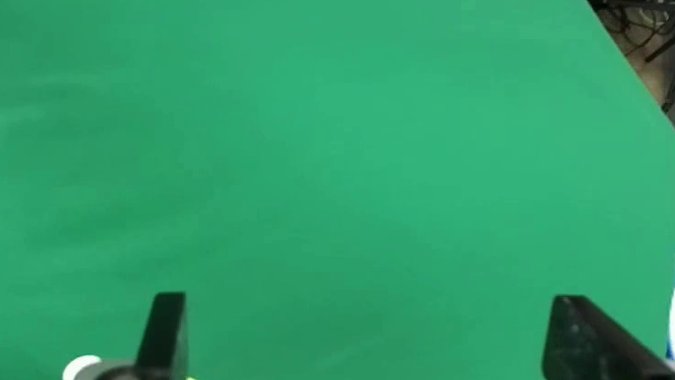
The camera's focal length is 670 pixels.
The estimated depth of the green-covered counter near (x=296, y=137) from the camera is 44.8 centimeters.
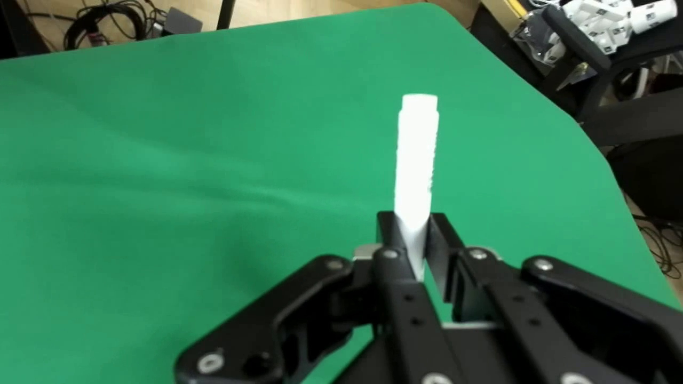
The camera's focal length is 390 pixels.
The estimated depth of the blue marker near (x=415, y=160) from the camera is 14.8 centimeters.
